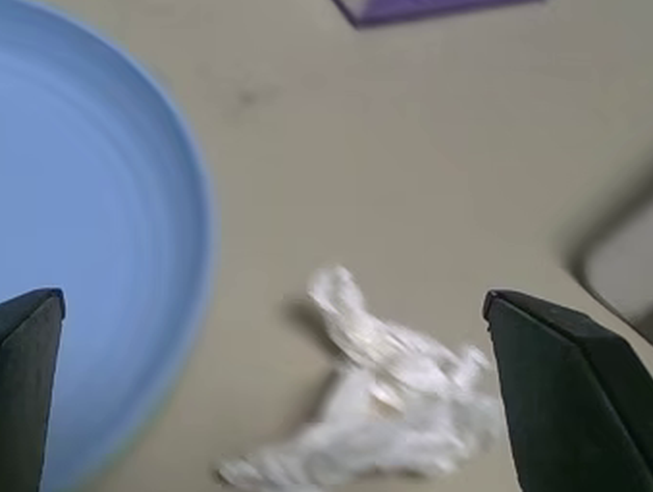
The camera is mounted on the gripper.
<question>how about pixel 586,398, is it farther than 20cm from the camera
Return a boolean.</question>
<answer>false</answer>
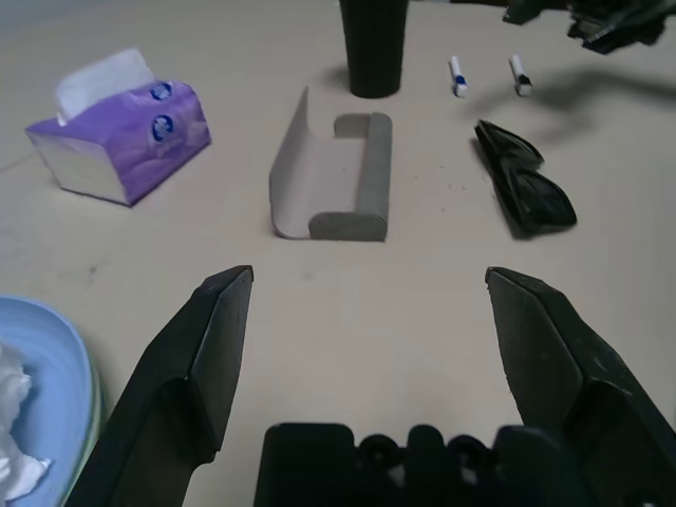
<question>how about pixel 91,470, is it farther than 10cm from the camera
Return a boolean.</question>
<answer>false</answer>
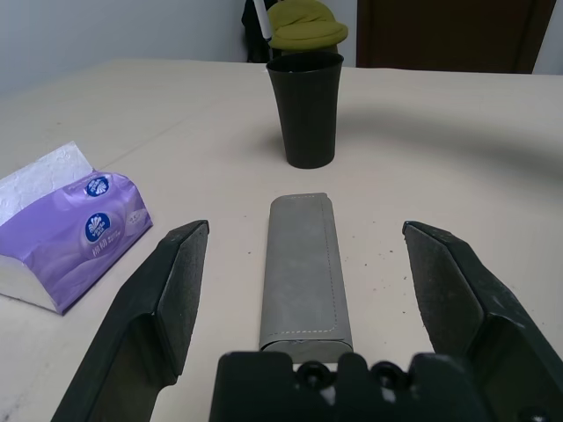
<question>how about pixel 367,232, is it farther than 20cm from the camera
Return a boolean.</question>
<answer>true</answer>
